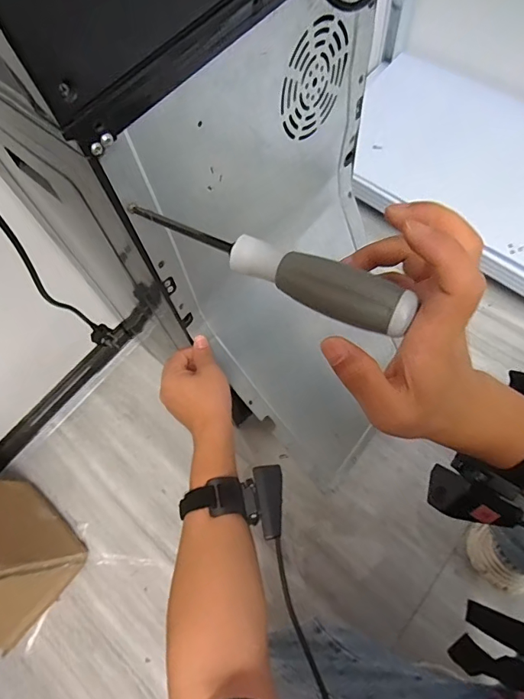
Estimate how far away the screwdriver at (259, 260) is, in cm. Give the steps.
Edge pixels: (128, 211), (415, 317)
Actual size parallel to the image plane ≈ 18.6 cm
Apparent size = √((415 - 128)² + (317 - 211)²) = 306 px
Focal length ≈ 440 px
Depth = focal length × actual size / apparent size = 440 × 18.6 / 306 = 26.7 cm
